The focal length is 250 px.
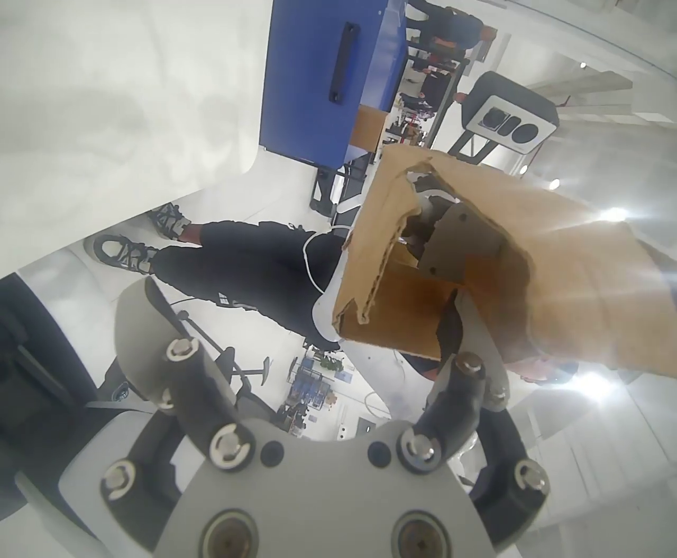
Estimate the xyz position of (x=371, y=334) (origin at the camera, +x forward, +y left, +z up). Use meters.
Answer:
(0.125, -0.021, -0.027)

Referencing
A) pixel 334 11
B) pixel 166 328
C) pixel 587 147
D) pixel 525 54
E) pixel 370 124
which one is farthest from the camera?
pixel 525 54

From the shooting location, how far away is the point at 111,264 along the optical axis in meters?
0.979

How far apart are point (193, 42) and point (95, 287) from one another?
2.099ft

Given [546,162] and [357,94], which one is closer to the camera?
[357,94]

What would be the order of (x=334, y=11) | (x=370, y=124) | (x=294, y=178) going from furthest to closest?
(x=294, y=178) > (x=370, y=124) > (x=334, y=11)

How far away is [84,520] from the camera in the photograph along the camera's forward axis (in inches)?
10.94

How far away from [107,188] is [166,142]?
0.093 m

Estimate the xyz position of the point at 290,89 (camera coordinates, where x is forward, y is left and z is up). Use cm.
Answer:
(53.2, 8.3, 41.1)

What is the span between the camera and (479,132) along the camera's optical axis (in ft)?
0.649

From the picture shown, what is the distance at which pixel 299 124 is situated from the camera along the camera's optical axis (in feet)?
1.879

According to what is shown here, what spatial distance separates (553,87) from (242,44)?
772.9cm

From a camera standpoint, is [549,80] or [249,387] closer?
[249,387]

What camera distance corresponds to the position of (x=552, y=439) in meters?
4.142

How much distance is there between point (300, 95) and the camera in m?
0.537

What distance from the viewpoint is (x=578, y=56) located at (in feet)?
11.674

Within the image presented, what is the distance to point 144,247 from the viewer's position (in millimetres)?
1033

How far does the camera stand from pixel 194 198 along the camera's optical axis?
1.381 metres

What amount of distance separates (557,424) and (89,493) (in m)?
6.227

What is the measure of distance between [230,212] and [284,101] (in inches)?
52.87

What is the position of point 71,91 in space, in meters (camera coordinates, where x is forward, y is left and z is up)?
(0.188, 0.216, 0.157)

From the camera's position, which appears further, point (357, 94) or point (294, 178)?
point (294, 178)

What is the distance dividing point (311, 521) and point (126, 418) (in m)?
0.502
